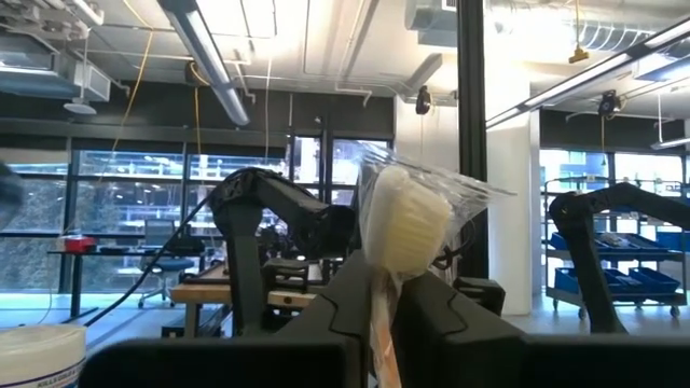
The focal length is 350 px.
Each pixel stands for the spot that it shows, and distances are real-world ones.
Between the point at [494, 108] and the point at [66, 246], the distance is 4.81 m.
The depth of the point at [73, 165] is 4.25 m.
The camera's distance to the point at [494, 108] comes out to 3.94 m.
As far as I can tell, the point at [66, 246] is 3.55 m from the camera.
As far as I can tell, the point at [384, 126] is 4.85 m from the camera.
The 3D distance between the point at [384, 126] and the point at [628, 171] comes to 3.61 m.
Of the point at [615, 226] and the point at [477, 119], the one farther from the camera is the point at [615, 226].
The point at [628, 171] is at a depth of 5.01 m.
